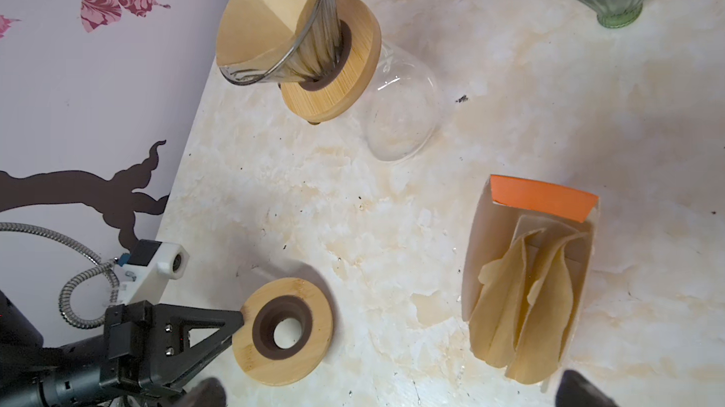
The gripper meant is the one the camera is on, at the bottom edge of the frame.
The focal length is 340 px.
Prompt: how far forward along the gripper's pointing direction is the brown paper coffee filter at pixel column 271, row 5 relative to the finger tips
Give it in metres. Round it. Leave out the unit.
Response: 0.24

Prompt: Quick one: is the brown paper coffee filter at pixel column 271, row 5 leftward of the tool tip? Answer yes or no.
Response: yes

